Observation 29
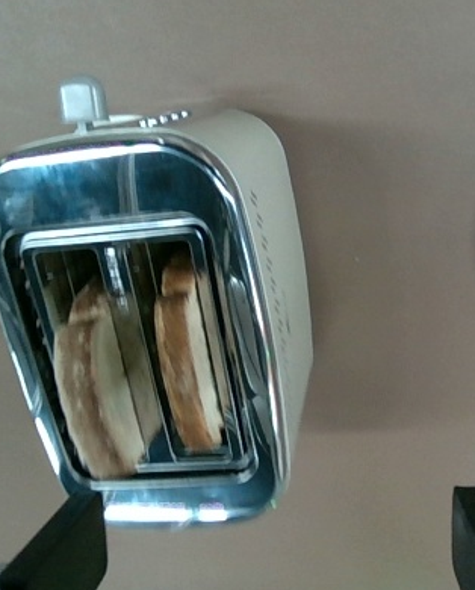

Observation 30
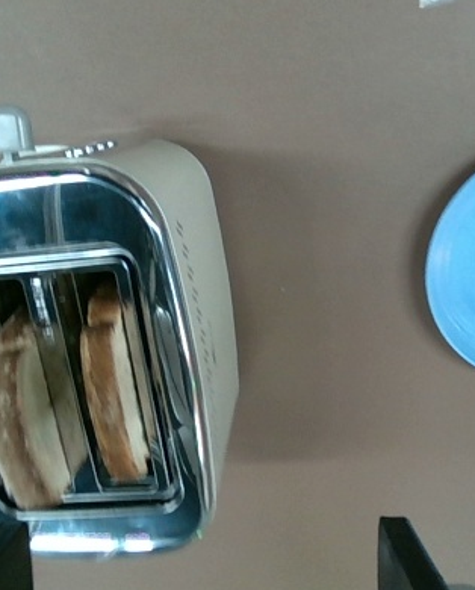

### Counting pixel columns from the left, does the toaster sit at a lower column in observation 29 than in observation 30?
no

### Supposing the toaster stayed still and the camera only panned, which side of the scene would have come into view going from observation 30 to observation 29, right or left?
left

